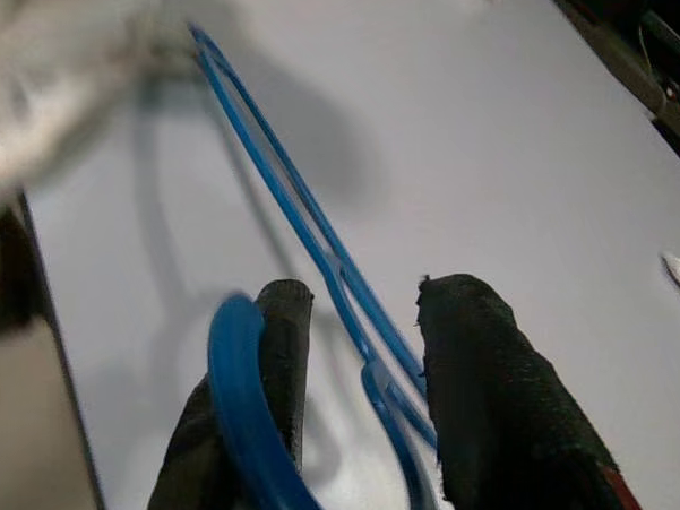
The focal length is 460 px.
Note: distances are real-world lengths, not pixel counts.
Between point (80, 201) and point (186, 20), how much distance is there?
0.134 m

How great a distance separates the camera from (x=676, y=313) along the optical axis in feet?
1.238

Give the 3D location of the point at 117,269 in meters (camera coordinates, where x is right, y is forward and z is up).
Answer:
(-0.078, 0.159, -0.005)

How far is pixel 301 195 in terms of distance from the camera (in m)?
0.222

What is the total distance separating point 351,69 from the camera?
0.309 m

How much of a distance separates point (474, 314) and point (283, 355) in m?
0.034

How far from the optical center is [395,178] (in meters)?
0.270

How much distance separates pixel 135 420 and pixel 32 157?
0.331 ft

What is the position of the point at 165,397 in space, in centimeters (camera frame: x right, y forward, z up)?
(-5.6, 14.6, -4.6)

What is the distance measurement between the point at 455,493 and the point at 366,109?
257mm

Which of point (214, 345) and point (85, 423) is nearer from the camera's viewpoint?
point (214, 345)

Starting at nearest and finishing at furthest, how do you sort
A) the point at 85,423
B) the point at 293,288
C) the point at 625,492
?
the point at 625,492, the point at 293,288, the point at 85,423

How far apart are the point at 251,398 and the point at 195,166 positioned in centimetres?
15.8

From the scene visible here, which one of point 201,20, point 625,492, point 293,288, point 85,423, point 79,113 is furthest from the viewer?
point 201,20

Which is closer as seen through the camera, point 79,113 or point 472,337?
point 472,337

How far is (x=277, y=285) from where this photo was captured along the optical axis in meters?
0.100

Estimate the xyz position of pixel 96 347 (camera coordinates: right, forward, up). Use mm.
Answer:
(-76, 143, -29)

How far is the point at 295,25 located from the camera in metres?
0.302

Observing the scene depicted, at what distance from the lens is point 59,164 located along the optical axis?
0.167m

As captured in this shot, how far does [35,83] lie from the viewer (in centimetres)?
17.8

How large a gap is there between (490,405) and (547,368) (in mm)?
11

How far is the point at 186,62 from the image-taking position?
22.8 cm

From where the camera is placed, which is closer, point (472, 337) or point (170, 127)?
point (472, 337)
